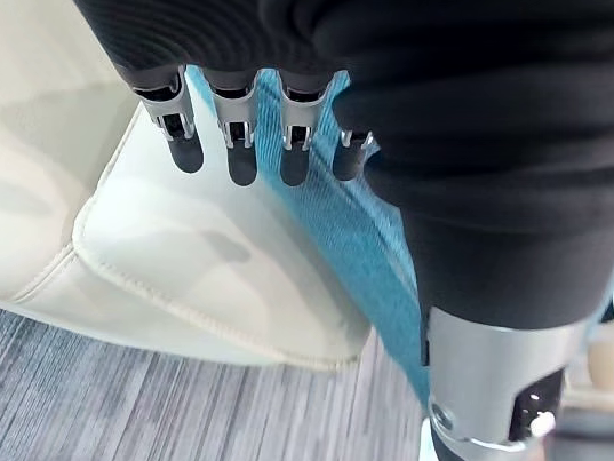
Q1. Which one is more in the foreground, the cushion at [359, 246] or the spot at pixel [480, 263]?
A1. The closer one is the spot at pixel [480, 263].

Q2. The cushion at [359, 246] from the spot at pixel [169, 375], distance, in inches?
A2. Somewhere around 23.1 in.

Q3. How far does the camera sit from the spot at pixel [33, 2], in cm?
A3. Around 20.8 cm.

